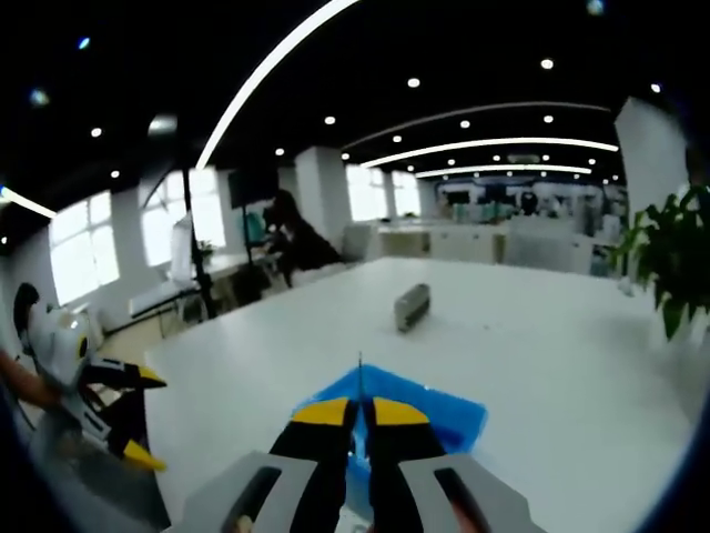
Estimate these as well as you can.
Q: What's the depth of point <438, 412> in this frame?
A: 0.23 m
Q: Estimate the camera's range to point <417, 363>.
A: 0.36 m
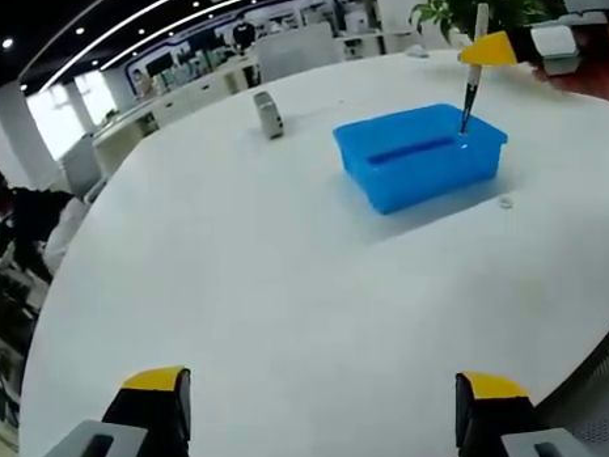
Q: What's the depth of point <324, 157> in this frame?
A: 0.38 m
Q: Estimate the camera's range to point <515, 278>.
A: 0.17 m
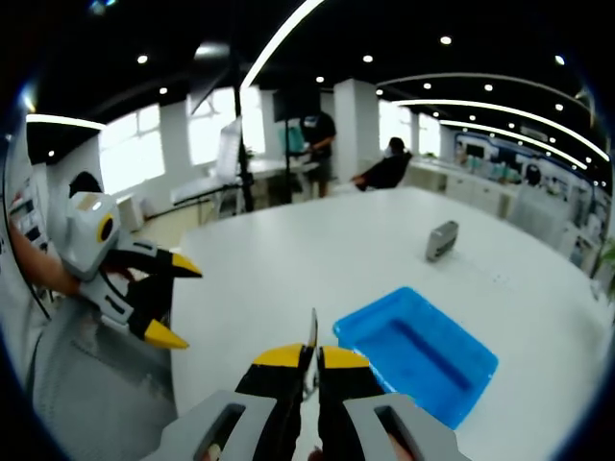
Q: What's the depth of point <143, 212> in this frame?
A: 3.40 m
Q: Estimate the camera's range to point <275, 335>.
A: 0.25 m
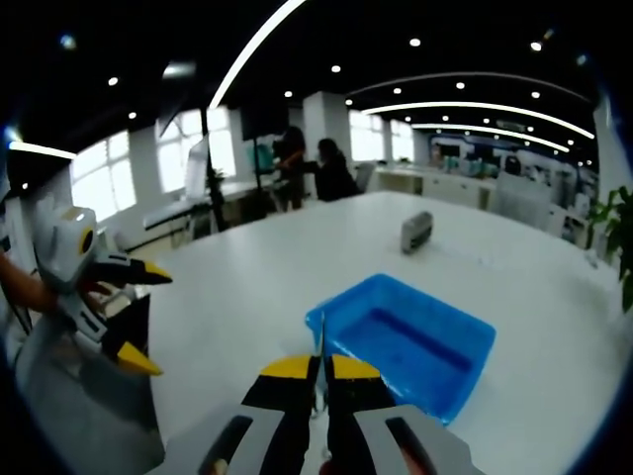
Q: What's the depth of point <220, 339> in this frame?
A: 0.24 m
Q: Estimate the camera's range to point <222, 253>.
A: 0.51 m
